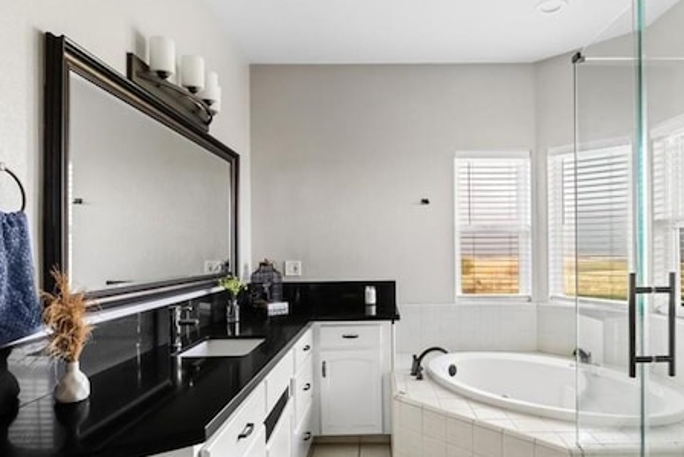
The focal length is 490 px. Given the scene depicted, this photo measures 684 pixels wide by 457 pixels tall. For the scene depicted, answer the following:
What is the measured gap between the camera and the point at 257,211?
3.78m

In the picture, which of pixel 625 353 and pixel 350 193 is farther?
pixel 350 193

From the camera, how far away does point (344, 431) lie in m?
3.11

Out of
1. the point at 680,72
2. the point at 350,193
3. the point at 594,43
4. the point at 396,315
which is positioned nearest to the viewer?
the point at 680,72

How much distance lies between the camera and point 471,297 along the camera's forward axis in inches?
143

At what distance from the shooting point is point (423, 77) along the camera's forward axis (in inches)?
145

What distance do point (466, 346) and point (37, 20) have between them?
309cm

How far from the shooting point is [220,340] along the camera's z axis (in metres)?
2.48

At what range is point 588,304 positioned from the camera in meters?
2.06

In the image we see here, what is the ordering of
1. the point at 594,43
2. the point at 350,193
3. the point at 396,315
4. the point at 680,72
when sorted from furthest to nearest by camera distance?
the point at 350,193, the point at 396,315, the point at 594,43, the point at 680,72

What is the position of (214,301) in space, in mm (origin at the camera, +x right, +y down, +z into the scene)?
(-726, 427, 2927)

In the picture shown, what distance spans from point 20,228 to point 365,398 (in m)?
2.30

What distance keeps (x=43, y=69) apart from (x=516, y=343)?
322 cm

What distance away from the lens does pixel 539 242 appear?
3545 millimetres

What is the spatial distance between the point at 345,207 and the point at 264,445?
2132 mm

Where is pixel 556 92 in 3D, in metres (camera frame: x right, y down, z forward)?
(1.57, -0.99, 3.43)

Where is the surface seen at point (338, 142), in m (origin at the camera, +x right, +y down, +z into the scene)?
(-0.02, -0.65, 3.73)

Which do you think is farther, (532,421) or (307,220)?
(307,220)

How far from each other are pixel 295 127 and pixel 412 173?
95cm

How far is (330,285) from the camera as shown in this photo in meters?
3.67

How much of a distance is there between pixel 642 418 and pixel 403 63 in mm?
2867

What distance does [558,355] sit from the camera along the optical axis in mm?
3347

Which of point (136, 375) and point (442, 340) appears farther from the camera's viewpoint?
point (442, 340)
